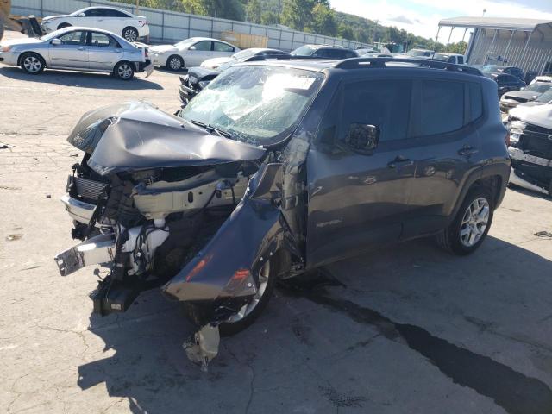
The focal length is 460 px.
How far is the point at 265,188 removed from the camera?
320 cm

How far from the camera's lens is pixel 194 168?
3428 millimetres

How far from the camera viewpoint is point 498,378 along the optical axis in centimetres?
338

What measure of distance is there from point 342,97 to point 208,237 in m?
1.57

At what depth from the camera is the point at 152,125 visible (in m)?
3.37

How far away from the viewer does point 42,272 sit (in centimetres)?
407

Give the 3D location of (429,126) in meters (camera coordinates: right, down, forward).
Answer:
(1.50, -0.78, 4.45)

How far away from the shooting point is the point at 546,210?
764 cm

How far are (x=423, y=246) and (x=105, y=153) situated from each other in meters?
4.00

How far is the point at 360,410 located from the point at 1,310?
277 cm

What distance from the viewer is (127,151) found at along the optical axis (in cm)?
303

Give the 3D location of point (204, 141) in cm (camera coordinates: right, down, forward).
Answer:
(-52, -47, 333)

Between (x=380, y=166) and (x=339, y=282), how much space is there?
124 centimetres

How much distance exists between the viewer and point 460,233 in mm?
5230

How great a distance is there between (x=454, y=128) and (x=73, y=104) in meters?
8.98

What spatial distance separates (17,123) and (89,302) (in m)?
6.26

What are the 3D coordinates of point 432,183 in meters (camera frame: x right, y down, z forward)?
(1.54, -0.23, 4.50)

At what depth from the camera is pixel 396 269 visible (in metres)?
4.93

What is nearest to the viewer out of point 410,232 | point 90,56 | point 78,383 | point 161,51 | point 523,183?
point 78,383

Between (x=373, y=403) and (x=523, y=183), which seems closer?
(x=373, y=403)

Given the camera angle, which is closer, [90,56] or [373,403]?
[373,403]

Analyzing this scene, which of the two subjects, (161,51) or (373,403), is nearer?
(373,403)

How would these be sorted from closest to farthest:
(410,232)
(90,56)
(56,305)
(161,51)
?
1. (56,305)
2. (410,232)
3. (90,56)
4. (161,51)
